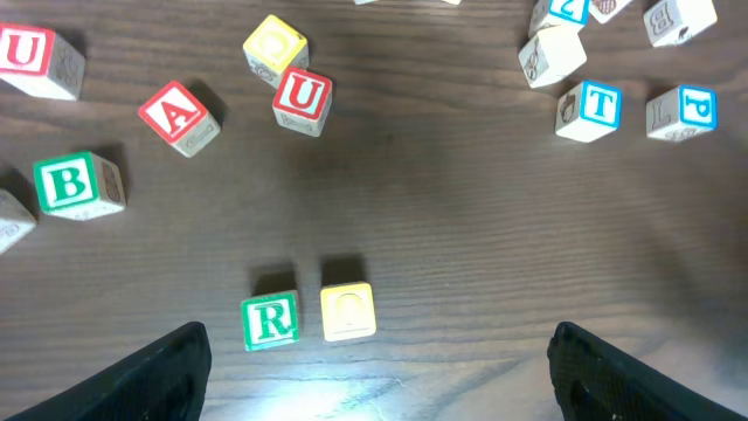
After mirroring the image top-to-bottom, which would appear higher, the cube near (175, 115) or the yellow block near (348, 319)? the yellow block
Sweeping a sheet leftward across the whole view, which ends up covered last: the yellow block near (348, 319) or the cube near (175, 115)? the cube
In image pixel coordinates, with x growing rightward, does the yellow block near (348, 319) have a larger x value than the cube near (175, 115)? yes
